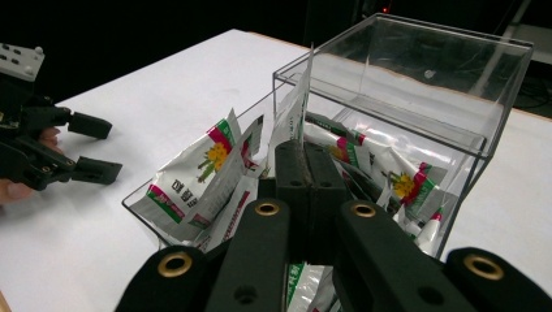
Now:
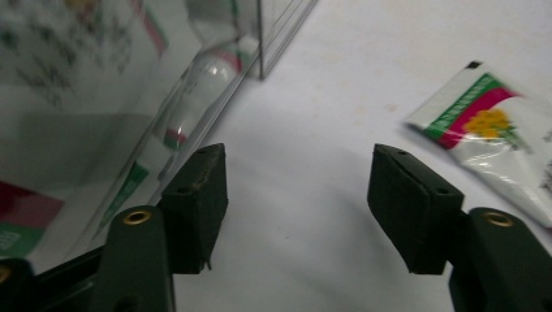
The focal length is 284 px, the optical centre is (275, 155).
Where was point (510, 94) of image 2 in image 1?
out of view
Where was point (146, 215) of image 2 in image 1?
on the gripper
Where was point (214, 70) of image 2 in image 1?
hidden
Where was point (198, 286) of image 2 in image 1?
out of view
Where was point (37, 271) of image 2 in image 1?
on the gripper
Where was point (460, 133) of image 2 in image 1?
out of view
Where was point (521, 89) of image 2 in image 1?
out of view
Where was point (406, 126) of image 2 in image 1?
out of view
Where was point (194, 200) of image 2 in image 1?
on the gripper
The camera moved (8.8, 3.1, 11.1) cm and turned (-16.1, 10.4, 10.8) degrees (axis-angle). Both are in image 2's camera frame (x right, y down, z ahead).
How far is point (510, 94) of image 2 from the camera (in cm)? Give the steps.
In image 1: out of view, so can't triangulate
Estimated depth ≈ 14.4 cm
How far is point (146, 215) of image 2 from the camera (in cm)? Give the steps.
In image 1: it moves with the camera, so can't triangulate
Estimated depth ≈ 6.4 cm
